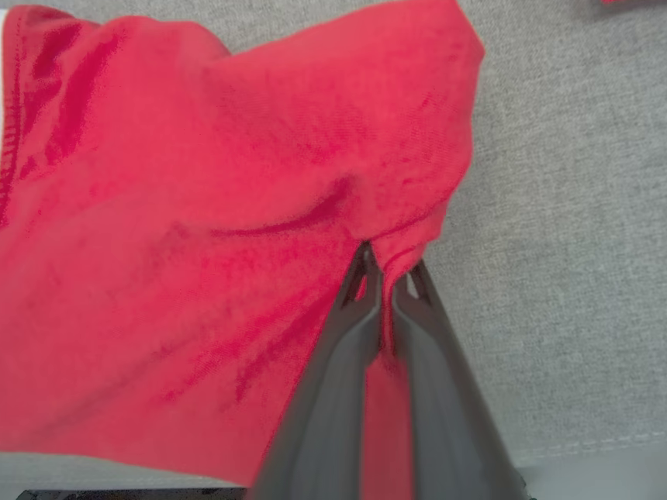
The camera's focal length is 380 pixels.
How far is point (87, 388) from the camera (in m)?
0.170
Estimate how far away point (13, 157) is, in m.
0.178
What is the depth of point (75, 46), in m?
0.170
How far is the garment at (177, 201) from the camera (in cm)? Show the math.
Physical span ≈ 19.5 cm
Opposite edges: (146, 465), (198, 25)
Span in the image = √((198 − 146)² + (465 − 25)²) = 443 px
Depth = focal length × physical span / span in the image = 380 × 19.5 / 443 = 16.7 cm
